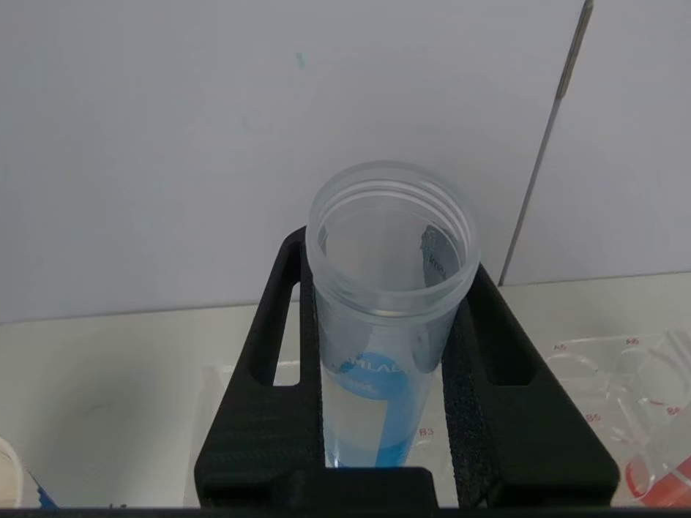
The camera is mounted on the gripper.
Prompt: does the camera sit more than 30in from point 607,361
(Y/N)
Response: N.

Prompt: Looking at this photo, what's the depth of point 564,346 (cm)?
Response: About 33.0cm.

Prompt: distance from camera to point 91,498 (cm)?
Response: About 26.8cm.

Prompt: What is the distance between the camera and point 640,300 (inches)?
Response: About 14.2in.

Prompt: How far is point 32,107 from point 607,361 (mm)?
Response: About 375mm.

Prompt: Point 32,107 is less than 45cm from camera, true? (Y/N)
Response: Y.

